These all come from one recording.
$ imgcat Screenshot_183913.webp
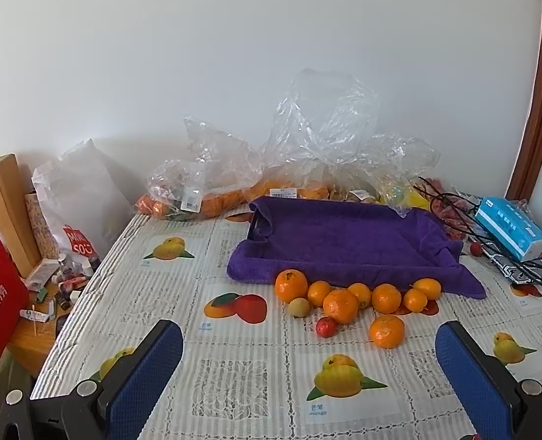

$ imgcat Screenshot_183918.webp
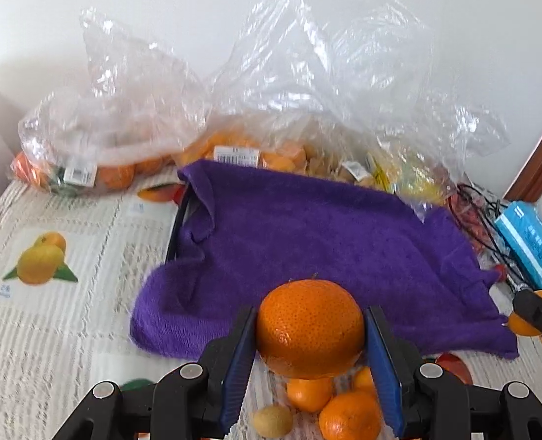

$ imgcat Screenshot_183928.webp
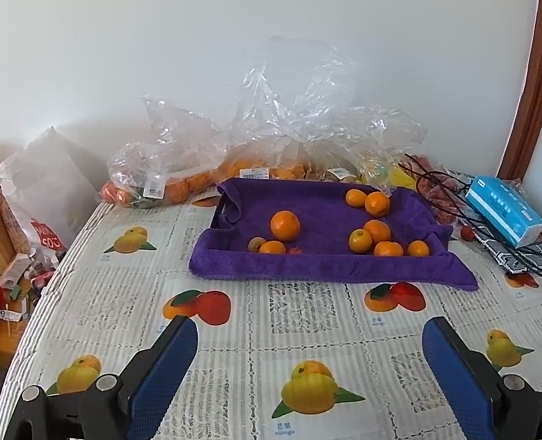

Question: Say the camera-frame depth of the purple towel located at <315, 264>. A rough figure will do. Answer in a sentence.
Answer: Relative to the camera, the purple towel located at <315, 264> sits at a depth of 36 cm.

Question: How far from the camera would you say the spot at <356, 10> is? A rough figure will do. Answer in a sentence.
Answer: The distance between the lens and the spot at <356, 10> is 46 cm.

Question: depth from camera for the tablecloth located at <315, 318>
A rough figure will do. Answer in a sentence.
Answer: The tablecloth located at <315, 318> has a depth from the camera of 33 cm.

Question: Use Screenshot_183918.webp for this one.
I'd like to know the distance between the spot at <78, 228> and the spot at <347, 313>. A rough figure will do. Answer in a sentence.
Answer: From the spot at <78, 228> to the spot at <347, 313> it is 28 cm.

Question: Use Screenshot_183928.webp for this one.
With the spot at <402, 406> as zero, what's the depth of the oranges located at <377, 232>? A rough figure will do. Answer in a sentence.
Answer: The oranges located at <377, 232> sit deeper in the scene than the spot at <402, 406>, by 19 cm.

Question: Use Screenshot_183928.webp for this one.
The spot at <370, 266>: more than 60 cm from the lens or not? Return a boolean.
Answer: False

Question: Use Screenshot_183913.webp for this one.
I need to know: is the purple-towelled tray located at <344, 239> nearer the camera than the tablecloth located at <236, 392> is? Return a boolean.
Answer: False

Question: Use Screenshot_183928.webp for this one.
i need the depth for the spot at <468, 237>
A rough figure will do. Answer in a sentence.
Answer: Relative to the camera, the spot at <468, 237> sits at a depth of 45 cm.

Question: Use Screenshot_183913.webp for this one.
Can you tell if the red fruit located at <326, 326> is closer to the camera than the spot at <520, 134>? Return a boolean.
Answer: True

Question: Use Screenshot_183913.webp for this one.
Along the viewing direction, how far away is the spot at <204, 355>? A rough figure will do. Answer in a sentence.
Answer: From where the picture was taken, the spot at <204, 355> is about 32 cm away.

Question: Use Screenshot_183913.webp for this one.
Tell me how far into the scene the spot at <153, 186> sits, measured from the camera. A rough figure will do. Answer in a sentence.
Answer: The z-distance from the camera to the spot at <153, 186> is 54 cm.

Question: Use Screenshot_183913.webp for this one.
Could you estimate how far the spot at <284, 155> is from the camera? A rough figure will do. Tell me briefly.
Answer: The spot at <284, 155> is at a depth of 47 cm.

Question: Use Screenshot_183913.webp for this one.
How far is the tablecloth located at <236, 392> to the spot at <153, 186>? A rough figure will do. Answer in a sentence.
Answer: The 3D distance between the tablecloth located at <236, 392> and the spot at <153, 186> comes to 40 cm.

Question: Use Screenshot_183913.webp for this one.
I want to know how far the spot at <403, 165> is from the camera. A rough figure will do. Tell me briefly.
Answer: The spot at <403, 165> is at a depth of 43 cm.

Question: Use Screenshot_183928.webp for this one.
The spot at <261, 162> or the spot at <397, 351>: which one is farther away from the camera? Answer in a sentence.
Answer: Given the spot at <261, 162> and the spot at <397, 351>, the farther one from the lens is the spot at <261, 162>.

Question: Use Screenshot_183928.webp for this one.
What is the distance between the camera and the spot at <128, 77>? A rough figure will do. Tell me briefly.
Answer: The spot at <128, 77> is at a depth of 53 cm.

